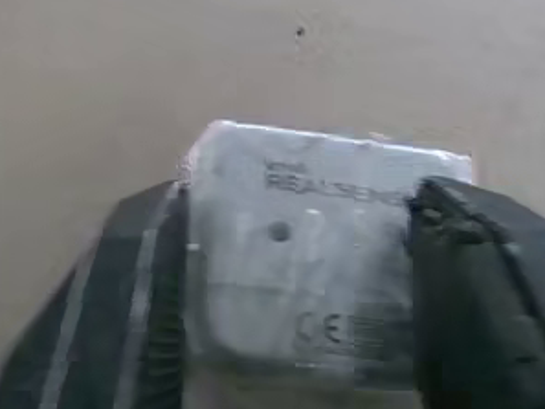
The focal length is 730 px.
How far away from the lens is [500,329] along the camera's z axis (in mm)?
68

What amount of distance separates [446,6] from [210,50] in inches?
2.31

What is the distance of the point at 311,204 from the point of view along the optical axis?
0.102 m

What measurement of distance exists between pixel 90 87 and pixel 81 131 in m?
0.012

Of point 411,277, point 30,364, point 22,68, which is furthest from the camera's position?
point 22,68

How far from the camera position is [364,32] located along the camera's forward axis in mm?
160

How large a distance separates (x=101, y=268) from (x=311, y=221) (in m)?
0.034

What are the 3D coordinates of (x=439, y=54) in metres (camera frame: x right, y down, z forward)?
(0.036, -0.033, 0.157)

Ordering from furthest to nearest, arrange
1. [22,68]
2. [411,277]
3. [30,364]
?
[22,68] → [411,277] → [30,364]

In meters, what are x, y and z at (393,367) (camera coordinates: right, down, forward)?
(0.015, 0.020, 0.091)

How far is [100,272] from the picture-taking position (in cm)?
7.4

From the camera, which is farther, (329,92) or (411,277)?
(329,92)

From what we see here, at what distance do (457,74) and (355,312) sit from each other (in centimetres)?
7.8

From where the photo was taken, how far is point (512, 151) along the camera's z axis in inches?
5.46

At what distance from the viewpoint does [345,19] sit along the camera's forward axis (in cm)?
16.3

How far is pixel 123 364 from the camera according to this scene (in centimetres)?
6.4

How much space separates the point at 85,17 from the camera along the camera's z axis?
0.154m

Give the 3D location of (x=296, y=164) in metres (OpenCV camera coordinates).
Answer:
(0.003, -0.006, 0.105)

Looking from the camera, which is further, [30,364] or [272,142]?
[272,142]

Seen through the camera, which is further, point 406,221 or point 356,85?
point 356,85

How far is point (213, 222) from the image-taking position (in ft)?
0.323

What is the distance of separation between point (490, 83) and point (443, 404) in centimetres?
8.8

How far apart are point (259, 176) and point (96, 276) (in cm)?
3.6
